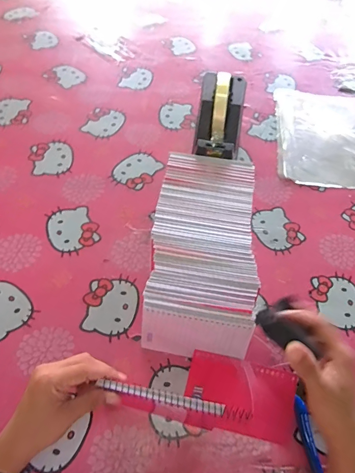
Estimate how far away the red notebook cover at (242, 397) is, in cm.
41.9
